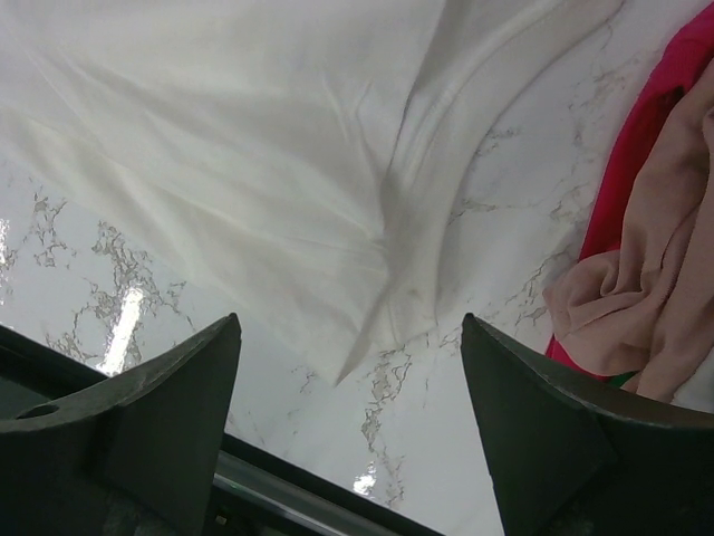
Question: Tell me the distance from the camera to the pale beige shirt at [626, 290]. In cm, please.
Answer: Approximately 16.9 cm.

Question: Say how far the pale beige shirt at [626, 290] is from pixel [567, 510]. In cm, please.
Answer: Approximately 11.9 cm.

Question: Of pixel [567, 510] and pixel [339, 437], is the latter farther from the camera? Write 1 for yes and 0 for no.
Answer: 1

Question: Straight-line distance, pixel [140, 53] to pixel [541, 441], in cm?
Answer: 21.5 cm or so.

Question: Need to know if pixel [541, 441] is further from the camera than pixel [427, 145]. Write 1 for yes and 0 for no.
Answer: 0

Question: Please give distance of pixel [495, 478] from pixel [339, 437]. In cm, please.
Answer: They're about 17.0 cm apart.

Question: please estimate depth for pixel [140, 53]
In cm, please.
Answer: It's 19.3 cm away.

